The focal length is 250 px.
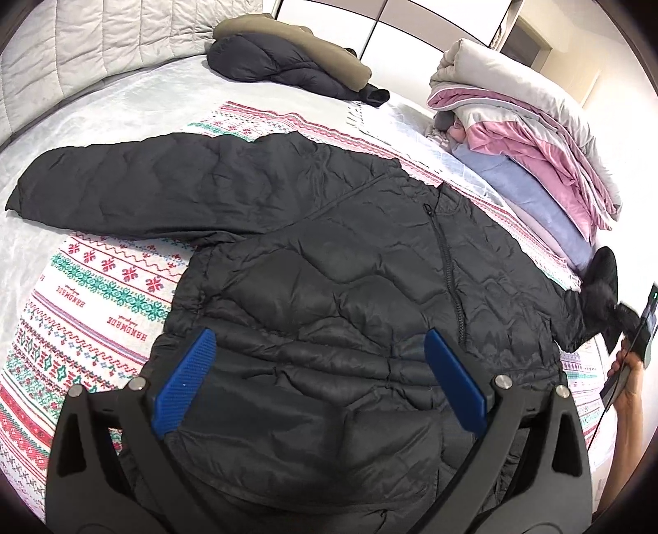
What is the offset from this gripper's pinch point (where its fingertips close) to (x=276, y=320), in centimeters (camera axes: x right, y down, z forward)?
(-3.1, 1.0, 5.3)

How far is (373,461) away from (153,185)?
1.000 ft

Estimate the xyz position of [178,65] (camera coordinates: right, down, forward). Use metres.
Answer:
(-0.419, -0.582, 0.491)

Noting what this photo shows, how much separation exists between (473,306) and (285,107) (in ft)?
1.707

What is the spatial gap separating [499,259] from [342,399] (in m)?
0.360

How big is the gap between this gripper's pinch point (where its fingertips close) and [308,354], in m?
0.055

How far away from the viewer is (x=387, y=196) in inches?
13.30

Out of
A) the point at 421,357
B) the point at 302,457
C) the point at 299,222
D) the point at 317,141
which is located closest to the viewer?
the point at 302,457

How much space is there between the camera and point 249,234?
0.713ft

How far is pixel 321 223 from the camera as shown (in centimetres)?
25.3

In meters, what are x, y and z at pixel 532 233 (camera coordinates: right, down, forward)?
(0.682, -0.089, 0.592)

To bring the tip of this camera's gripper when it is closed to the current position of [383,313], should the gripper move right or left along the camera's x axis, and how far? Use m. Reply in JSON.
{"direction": "right", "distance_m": 0.056}

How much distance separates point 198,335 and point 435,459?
0.631 ft

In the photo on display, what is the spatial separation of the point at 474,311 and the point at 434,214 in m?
0.171

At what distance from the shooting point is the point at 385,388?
0.173 metres

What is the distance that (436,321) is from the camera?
22.6 centimetres

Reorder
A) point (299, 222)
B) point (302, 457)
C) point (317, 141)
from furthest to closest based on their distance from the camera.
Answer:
1. point (317, 141)
2. point (299, 222)
3. point (302, 457)

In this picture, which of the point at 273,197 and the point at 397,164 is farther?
the point at 397,164

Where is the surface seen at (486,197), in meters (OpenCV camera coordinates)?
(0.460, -0.174, 0.569)

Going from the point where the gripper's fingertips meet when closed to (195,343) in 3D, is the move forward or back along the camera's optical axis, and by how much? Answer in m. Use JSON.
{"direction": "back", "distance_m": 0.039}

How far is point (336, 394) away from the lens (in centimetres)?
15.8

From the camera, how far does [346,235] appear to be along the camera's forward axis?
9.98 inches

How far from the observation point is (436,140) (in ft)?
2.092

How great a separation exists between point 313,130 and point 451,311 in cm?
39.2

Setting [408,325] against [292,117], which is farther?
[292,117]

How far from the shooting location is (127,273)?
7.02 inches

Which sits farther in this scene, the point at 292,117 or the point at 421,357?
the point at 292,117
